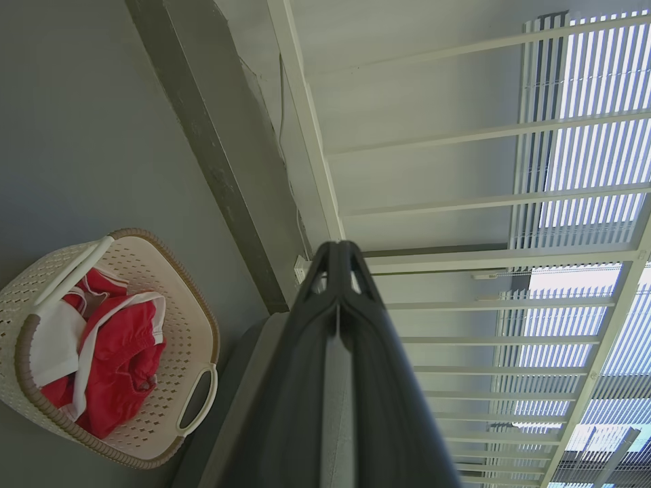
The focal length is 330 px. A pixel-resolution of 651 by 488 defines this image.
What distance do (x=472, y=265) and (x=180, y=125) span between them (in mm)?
859

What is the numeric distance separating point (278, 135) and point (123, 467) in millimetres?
890

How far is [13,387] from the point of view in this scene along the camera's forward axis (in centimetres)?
29.3

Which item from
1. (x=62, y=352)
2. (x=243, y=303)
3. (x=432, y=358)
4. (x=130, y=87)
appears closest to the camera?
(x=62, y=352)

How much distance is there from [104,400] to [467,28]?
1.006 meters

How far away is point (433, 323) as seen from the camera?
1225mm

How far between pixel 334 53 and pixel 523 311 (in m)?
0.975

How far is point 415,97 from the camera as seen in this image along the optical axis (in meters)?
0.905

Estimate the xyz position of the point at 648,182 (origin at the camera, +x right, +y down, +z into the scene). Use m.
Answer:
(0.797, -0.151, 0.780)

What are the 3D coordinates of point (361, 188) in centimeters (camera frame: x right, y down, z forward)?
(12.1, -18.7, 109.6)

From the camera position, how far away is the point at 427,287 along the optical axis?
4.137 feet

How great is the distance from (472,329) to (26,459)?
1208 mm

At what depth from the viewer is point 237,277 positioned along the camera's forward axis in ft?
2.888

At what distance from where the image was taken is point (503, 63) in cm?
81.3

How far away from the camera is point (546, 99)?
0.757 m

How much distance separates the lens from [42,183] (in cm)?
42.6

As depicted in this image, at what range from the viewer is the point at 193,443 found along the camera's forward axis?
0.617m

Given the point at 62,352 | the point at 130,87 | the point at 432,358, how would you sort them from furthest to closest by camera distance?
the point at 432,358 → the point at 130,87 → the point at 62,352

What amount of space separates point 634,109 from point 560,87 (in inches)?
6.94

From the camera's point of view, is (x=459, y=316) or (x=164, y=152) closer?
(x=164, y=152)

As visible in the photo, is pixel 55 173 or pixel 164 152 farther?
pixel 164 152

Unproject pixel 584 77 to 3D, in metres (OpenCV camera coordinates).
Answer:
(0.592, -0.380, 0.721)

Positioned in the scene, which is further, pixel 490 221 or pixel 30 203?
pixel 490 221
